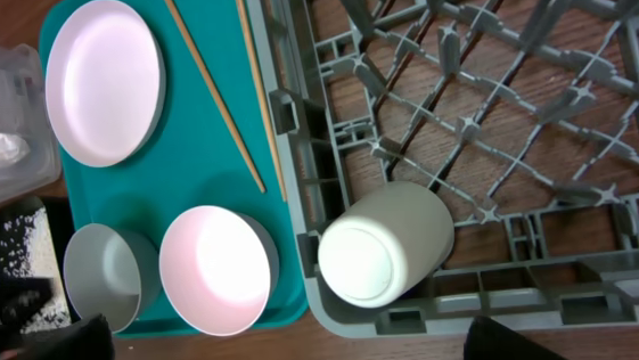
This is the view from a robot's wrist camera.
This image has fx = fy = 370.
three-part fingertip move to the white plate at x=104, y=81 (inches)	left 8.6 / up 0.7 / forward 14.9
measured fingertip distance to the cup at x=388, y=243 (inches)	4.8
sideways alignment to the rack at x=496, y=303 (inches)	right 4.8
